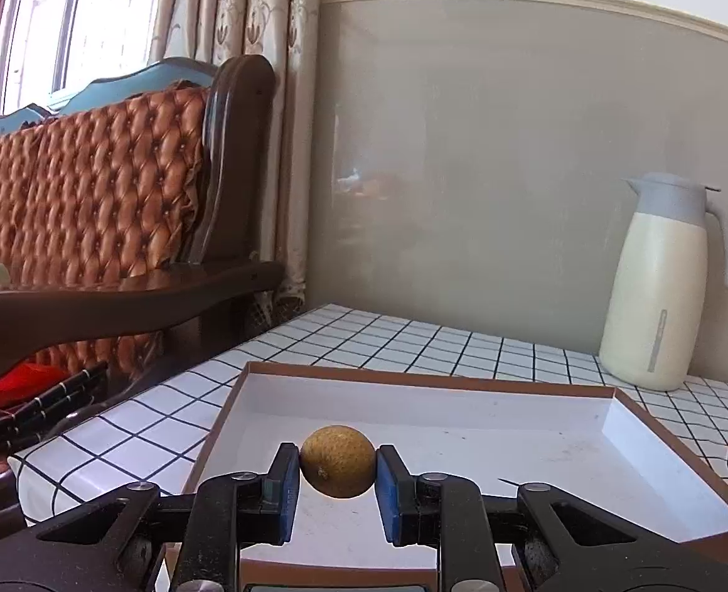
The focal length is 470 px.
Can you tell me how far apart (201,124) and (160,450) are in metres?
0.509

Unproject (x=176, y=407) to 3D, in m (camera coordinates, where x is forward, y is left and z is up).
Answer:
(0.366, 0.158, -0.092)

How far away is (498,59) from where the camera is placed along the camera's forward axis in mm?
648

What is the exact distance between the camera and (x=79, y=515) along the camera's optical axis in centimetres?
7.1

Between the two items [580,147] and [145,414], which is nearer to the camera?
[145,414]

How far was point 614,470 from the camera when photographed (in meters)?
0.323

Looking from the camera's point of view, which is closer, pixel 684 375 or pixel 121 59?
pixel 684 375

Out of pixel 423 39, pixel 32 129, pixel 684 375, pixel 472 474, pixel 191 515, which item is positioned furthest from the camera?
pixel 32 129

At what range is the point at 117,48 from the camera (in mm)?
1070

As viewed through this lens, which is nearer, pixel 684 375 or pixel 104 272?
pixel 684 375

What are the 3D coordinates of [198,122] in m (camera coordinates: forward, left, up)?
(0.639, 0.243, 0.265)

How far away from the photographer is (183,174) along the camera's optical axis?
63.3 cm

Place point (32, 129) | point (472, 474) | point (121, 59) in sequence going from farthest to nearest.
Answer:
point (121, 59) > point (32, 129) > point (472, 474)

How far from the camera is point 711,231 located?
56.8 cm

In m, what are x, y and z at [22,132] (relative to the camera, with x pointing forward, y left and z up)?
(0.816, 0.766, 0.400)

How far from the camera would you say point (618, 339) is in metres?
0.539

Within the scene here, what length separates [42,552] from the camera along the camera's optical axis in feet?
0.181

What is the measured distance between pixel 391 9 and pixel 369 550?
775mm

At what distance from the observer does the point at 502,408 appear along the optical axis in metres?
0.376

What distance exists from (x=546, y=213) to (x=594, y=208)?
0.247 feet

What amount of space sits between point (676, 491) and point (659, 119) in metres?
0.558

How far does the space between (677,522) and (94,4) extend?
172.4cm

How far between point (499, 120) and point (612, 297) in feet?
1.023
